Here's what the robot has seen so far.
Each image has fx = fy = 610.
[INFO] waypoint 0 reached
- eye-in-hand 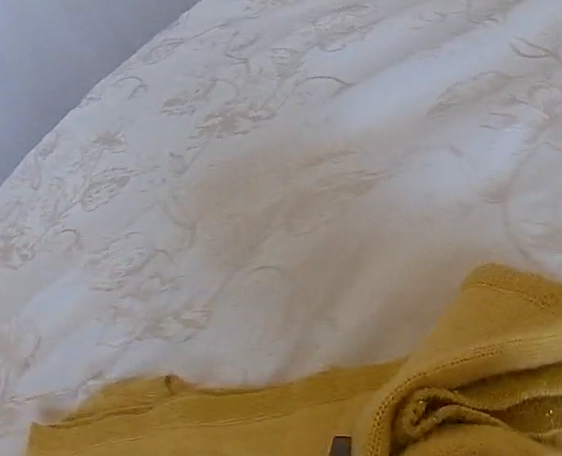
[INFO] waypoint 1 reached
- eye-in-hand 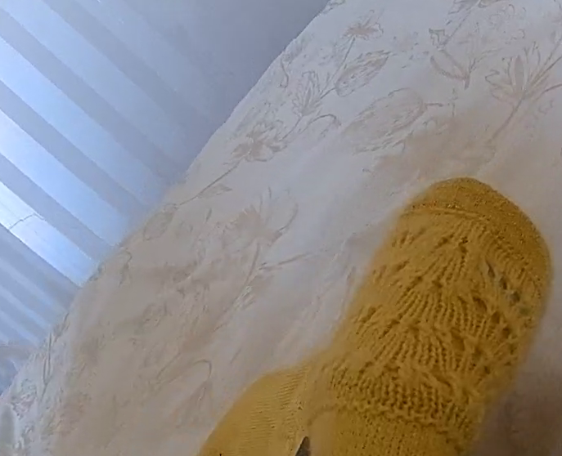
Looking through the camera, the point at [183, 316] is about 48.7cm away.
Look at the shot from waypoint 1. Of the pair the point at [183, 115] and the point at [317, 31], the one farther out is the point at [183, 115].
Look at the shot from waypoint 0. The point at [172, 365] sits 34.7cm from the camera.
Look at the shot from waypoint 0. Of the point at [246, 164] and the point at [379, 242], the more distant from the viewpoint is the point at [246, 164].
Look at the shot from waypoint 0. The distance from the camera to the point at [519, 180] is 30.4cm.
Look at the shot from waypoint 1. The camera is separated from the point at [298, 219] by 42.7cm.
